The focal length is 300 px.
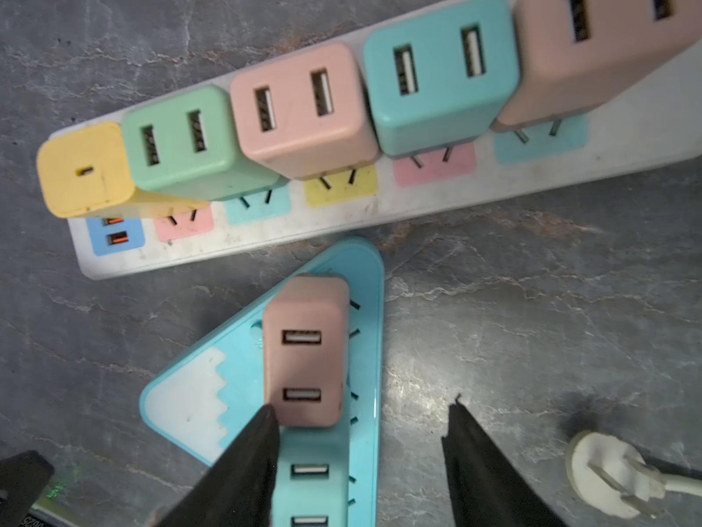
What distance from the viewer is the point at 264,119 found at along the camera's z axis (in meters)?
0.094

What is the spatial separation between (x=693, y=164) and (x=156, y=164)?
22.9 centimetres

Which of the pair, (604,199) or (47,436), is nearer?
(604,199)

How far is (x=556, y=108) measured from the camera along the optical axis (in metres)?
0.099

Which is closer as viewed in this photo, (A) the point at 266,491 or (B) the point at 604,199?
(A) the point at 266,491

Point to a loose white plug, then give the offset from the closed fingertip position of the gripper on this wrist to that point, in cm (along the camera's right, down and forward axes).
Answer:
(607, 474), offset (11.2, 4.0, 3.5)

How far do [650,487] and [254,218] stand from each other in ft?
0.714

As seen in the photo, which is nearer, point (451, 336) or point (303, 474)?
point (303, 474)

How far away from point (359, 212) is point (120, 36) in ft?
0.588

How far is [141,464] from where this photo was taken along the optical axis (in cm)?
21.6

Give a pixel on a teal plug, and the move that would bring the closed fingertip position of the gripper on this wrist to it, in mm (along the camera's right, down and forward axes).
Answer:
(311, 479), offset (-16, 18, 5)

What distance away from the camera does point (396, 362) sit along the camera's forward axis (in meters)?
0.170

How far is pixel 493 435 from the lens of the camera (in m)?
0.165

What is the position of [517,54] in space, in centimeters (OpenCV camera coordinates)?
(4.6, -5.4, 7.9)

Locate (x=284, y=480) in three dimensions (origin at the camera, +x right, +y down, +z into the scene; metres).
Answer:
(-0.022, 0.067, 0.100)

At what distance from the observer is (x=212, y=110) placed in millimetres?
95

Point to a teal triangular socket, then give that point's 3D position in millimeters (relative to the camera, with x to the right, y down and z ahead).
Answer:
(360,319), at (5, 23, 134)

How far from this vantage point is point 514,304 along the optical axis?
0.506 feet

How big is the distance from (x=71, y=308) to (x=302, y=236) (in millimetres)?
186

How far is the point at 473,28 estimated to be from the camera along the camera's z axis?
3.13 inches

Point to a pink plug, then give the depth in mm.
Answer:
(306, 351), 98 mm

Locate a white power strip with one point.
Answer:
(620, 150)
